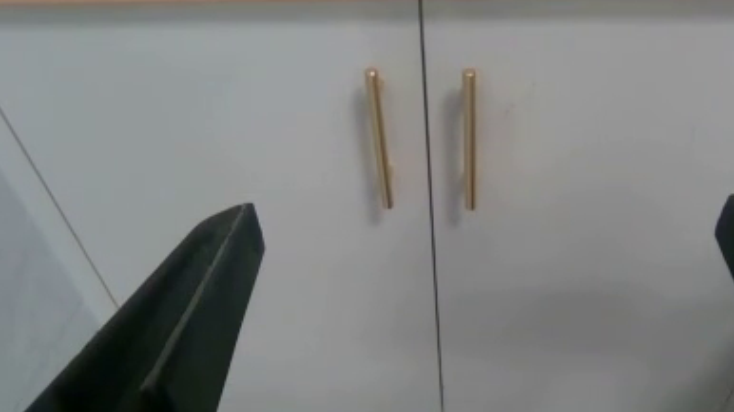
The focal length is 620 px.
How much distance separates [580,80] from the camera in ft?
1.66

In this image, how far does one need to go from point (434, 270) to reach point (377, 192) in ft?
0.41

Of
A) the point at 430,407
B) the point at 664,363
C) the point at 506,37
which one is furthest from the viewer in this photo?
the point at 430,407

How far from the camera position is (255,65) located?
0.54 meters

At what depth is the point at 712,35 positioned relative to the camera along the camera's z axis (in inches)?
18.27

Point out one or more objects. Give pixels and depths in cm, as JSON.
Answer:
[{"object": "cabinet doors", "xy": [639, 185], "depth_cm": 56.8}]

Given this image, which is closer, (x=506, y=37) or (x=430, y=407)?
(x=506, y=37)

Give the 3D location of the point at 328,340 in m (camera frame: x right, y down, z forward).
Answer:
(-0.046, 0.172, 0.780)

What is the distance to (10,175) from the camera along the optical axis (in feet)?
2.17

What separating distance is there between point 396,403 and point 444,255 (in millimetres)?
306

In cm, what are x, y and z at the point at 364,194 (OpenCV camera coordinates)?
(0.0, -1.1, 61.9)

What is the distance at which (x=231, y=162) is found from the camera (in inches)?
24.16

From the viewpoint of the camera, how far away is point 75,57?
22.05 inches

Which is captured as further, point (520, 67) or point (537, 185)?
point (537, 185)

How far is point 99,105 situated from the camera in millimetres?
590

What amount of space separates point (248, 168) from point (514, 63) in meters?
0.27

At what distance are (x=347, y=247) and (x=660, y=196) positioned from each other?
329mm

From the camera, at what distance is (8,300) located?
667 mm
